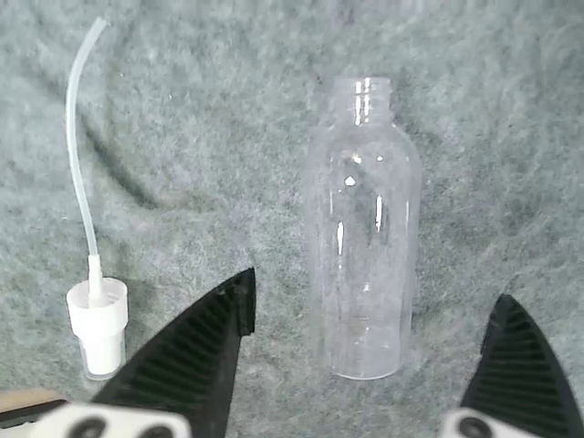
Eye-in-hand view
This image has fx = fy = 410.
how wide the uncapped bottle is? A rough figure will do. Answer in a sentence.

I'd put it at 2 in.

How far off is the uncapped bottle from whoever took this picture? A rough figure will do. Tell me briefly.

Roughly 7 in from the viewpoint.

